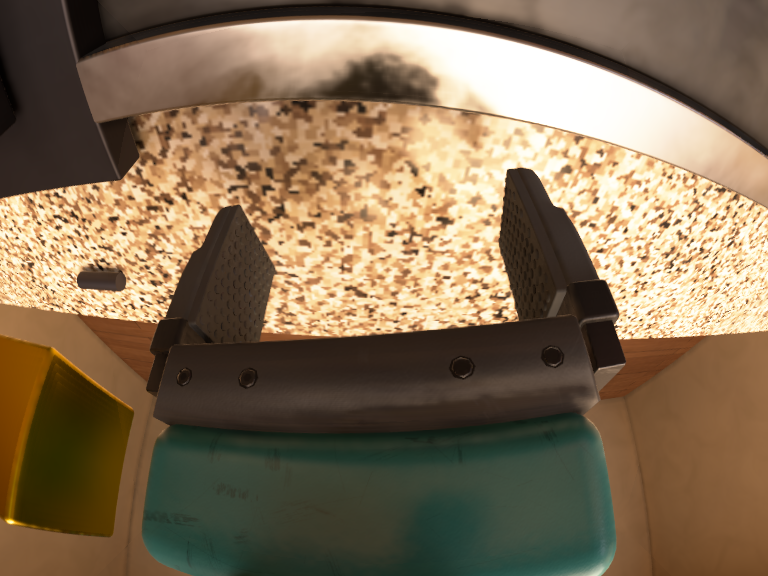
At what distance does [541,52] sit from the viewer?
0.086m

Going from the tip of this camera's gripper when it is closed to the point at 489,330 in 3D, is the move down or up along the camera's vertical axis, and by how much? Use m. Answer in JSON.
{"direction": "down", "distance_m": 0.033}

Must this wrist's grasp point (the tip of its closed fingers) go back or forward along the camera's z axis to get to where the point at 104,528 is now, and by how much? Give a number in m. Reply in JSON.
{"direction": "back", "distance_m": 0.075}

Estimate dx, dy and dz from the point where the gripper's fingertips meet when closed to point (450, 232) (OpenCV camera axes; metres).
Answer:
(0.039, -0.005, 0.057)

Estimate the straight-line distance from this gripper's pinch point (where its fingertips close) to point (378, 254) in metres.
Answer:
0.071

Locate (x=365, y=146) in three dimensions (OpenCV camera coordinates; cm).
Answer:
(-0.8, -6.1, 14.4)

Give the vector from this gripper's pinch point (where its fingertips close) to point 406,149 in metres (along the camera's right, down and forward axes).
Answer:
(0.013, -0.036, 0.016)

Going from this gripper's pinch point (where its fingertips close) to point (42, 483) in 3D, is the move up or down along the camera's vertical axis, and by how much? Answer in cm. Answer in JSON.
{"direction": "down", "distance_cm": 6.4}

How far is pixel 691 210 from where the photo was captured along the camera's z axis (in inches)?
6.31

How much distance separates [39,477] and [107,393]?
32 millimetres

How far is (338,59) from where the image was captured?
0.091 metres

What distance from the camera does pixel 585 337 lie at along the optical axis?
7.0 cm

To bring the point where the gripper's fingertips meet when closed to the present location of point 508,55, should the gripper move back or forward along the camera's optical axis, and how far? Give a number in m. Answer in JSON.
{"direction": "back", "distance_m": 0.041}

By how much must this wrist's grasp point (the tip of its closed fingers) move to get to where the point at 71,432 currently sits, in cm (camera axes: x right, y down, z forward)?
(-6.7, 5.7, -7.7)

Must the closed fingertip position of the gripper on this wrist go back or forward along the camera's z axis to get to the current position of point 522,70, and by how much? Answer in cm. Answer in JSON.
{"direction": "back", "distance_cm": 3.7}

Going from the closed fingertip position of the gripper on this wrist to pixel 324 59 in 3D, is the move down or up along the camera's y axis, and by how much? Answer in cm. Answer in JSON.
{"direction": "up", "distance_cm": 4.5}

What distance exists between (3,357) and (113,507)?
0.048m

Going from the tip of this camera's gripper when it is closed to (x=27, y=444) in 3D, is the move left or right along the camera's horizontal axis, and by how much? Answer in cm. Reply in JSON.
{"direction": "left", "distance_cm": 6.6}

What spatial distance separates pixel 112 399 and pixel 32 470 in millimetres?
33

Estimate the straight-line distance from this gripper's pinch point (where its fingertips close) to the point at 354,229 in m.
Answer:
0.057
